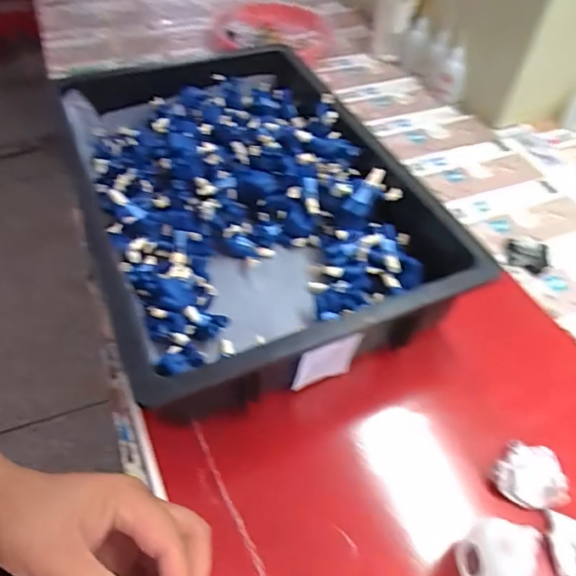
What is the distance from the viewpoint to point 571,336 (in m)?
0.488

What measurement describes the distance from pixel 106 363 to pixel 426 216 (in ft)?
1.093

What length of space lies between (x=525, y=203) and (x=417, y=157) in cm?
15.8

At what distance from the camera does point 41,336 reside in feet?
4.487

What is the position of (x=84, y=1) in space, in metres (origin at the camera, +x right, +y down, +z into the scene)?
(-0.435, -0.613, 1.047)

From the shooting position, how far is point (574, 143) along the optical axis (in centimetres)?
71.9

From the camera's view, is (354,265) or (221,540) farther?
(354,265)

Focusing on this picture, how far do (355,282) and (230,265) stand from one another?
0.139 meters

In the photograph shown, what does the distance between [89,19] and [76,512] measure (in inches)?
40.12

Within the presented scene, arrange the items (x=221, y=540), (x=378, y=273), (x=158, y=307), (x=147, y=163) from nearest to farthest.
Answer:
(x=221, y=540) < (x=158, y=307) < (x=378, y=273) < (x=147, y=163)

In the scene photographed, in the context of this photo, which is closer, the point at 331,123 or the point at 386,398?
the point at 386,398

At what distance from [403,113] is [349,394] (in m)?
0.480

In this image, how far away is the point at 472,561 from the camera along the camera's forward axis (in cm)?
32.3

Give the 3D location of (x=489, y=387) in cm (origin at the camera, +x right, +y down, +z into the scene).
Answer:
(19.2, 9.5, 46.5)

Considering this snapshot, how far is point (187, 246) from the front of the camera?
500 mm

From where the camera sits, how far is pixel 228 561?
1.161ft

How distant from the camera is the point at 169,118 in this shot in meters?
0.598

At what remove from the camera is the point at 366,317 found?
38.1 cm

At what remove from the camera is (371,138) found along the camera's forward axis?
540mm

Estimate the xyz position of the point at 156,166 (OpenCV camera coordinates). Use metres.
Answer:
(-0.142, -0.131, 0.529)

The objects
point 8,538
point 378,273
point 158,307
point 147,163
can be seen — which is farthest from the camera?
point 147,163

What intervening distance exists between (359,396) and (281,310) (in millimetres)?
120

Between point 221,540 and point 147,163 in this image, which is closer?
point 221,540
